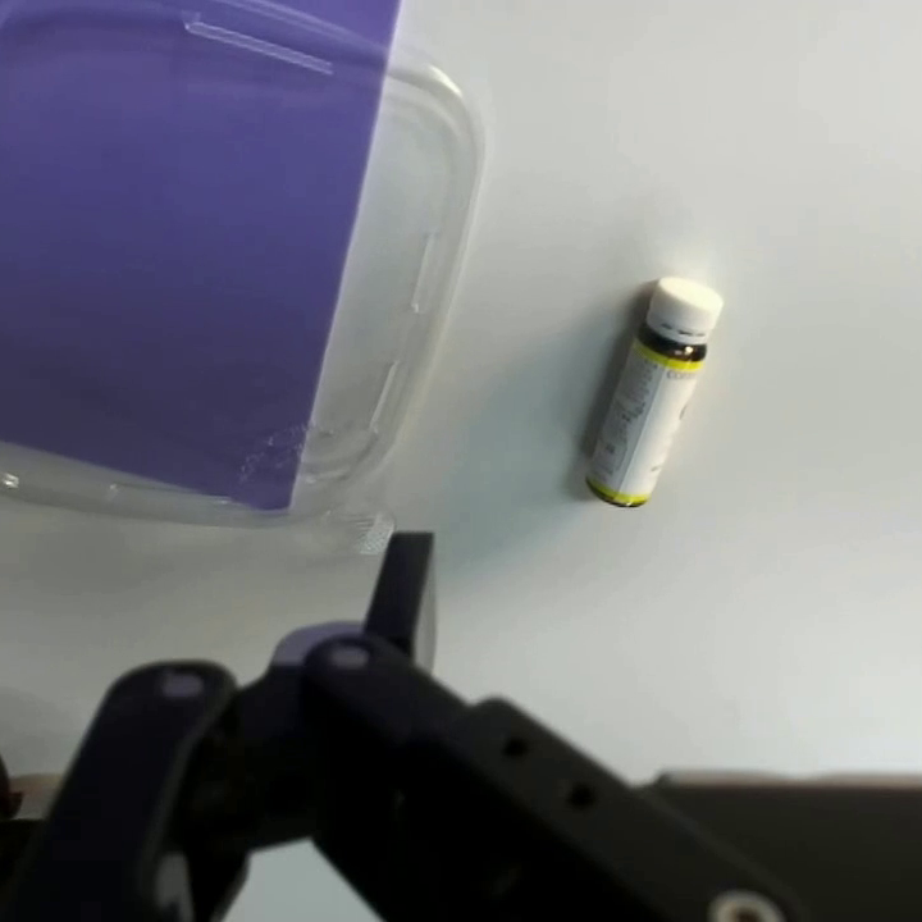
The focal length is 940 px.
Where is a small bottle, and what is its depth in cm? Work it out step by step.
Location: (649, 396)
Edge pixels: (607, 502), (694, 282)
Span in the image = sqrt((694 - 607)**2 + (502 - 282)**2) = 237 px
True span ~ 8.3 cm
Depth = focal length * true span / span in the image = 940 * 8.3 / 237 = 32.9 cm
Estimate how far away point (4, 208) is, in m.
0.29
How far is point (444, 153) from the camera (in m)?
0.28
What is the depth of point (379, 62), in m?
0.27
